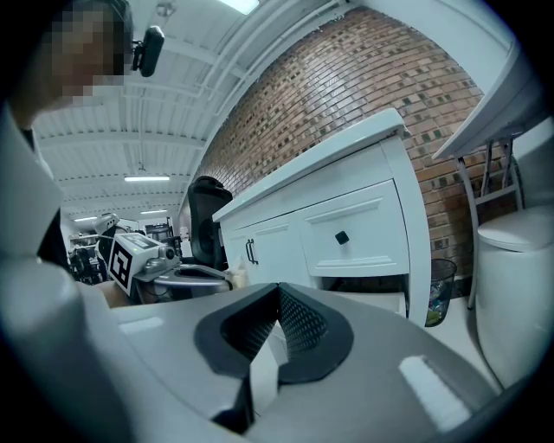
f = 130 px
Is it more than 40 cm from the camera to the spot at (x=203, y=265)?

yes

How far does the spot at (x=224, y=260) sit from the spot at (x=287, y=225)?

approx. 77.7 cm

Which is at a greater distance from the camera, the spot at (x=288, y=301) or the spot at (x=371, y=112)?

the spot at (x=371, y=112)

